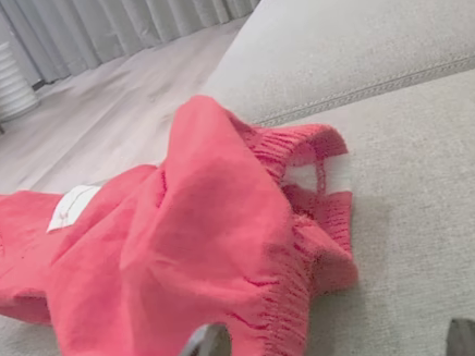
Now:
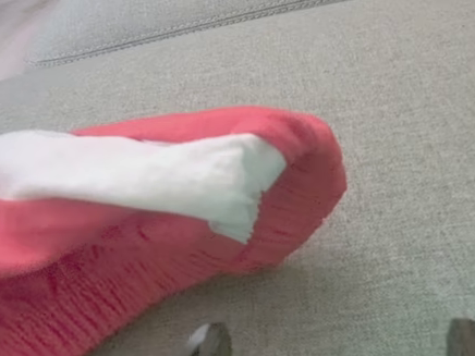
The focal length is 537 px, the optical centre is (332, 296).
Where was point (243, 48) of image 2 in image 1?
[397, 117]
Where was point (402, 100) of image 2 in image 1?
out of view
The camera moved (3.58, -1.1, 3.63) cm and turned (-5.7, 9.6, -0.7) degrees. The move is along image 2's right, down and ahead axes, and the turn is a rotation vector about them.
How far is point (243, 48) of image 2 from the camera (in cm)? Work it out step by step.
Same point in image 1: (397, 117)
Lens distortion: small
Corrected for the turn = (397, 117) rotated by (5.7, -9.6, 0.7) degrees = (310, 57)
Shift in x = 310 − 243 = 67 px
Pixels from centre = 310 − 332 = -22 px
Depth = (focal length × move right − pixels from centre × move ahead) ÷ shift = (537 × 3.58 − (-22) × 3.63) ÷ 67 = (1922.46 − (-79.86)) ÷ 67 = 2002.32 ÷ 67 = 29.9 cm
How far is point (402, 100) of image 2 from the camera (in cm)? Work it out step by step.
Same point in image 1: out of view, so can't triangulate
Depth ≈ 22.0 cm
